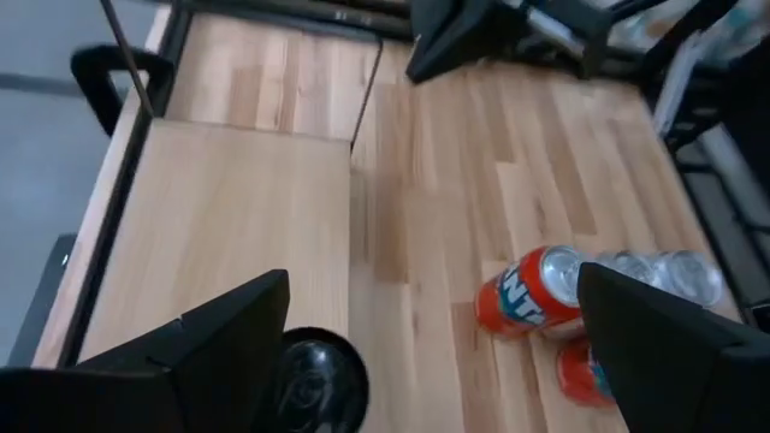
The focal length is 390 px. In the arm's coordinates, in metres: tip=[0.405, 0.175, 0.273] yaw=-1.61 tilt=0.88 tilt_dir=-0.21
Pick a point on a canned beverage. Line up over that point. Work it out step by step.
Canned beverage: at (688, 274)
Going straight down, the gripper lands at: (339, 392)
Gap right in the picture ≈ 0.307 m
Gap up in the picture ≈ 0.092 m
Picture right, in the arm's axes = (cos(yaw), sin(yaw)) = (cos(-1.61), sin(-1.61)) = (-0.039, -0.999)
Picture up, in the arm's axes = (-sin(yaw), cos(yaw)) = (0.999, -0.039)
Move = gap right × picture right + gap up × picture up = 0.307 × (-0.039, -0.999) + 0.092 × (0.999, -0.039) = (0.080, -0.310) m
Goal = tip + move = (0.405, 0.175) + (0.080, -0.310) = (0.485, -0.135) m
Length of the move = √(0.080² + (-0.310)²) = 0.320 m
Lined up already (within 0.02 m)? 0.320 ≥ 0.02, so no
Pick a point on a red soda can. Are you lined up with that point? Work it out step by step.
Red soda can: at (527, 298)
Going straight down, the gripper lands at: (339, 392)
Gap right in the picture ≈ 0.148 m
Gap up in the picture ≈ 0.067 m
Picture right, in the arm's axes = (cos(yaw), sin(yaw)) = (cos(-1.61), sin(-1.61)) = (-0.039, -0.999)
Picture up, in the arm's axes = (-sin(yaw), cos(yaw)) = (0.999, -0.039)
Move = gap right × picture right + gap up × picture up = 0.148 × (-0.039, -0.999) + 0.067 × (0.999, -0.039) = (0.061, -0.150) m
Goal = tip + move = (0.405, 0.175) + (0.061, -0.150) = (0.466, 0.025) m
Length of the move = √(0.061² + (-0.150)²) = 0.162 m
Lined up (within 0.02 m)? 0.162 ≥ 0.02, so no
